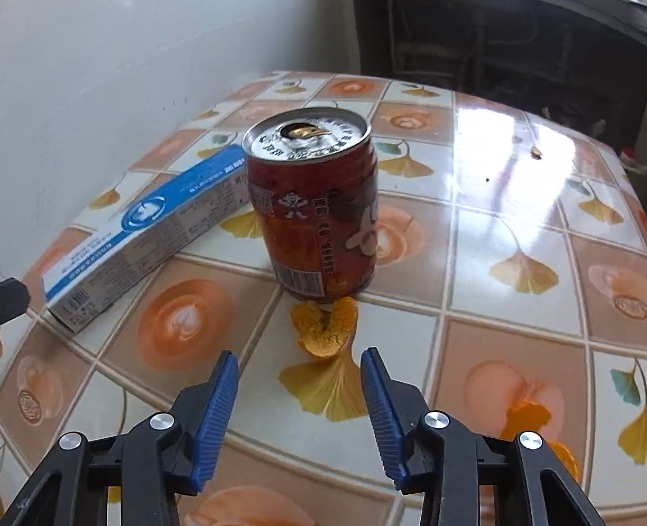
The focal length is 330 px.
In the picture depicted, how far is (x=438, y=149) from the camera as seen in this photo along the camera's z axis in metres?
0.287

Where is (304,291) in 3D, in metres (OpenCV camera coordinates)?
(-0.010, 0.015, 0.176)

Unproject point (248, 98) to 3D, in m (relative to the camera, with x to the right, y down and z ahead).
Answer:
(-0.110, -0.252, 0.443)

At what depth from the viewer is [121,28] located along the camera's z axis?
11.05 inches

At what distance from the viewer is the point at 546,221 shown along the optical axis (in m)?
0.212

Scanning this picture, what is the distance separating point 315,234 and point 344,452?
0.099m

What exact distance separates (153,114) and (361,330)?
423 millimetres

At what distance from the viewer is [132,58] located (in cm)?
31.9

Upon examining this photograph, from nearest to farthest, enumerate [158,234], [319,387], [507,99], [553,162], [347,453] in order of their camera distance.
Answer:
1. [347,453]
2. [319,387]
3. [158,234]
4. [553,162]
5. [507,99]

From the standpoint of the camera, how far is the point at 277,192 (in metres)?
0.131

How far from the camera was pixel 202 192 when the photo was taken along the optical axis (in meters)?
0.220

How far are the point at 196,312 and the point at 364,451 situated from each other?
128mm

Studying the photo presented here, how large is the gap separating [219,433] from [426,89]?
1.526 ft

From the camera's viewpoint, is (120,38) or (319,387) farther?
(120,38)

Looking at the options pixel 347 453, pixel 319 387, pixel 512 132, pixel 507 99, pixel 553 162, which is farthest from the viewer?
pixel 507 99

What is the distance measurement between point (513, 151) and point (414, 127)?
0.110 meters

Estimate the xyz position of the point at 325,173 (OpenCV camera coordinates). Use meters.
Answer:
(0.001, -0.035, 0.125)

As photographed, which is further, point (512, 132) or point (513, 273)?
point (512, 132)

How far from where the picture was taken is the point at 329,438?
133 millimetres

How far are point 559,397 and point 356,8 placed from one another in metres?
1.152

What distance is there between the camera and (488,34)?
0.897 meters

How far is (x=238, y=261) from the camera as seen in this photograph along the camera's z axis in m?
0.215

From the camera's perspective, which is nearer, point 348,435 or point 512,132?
point 348,435
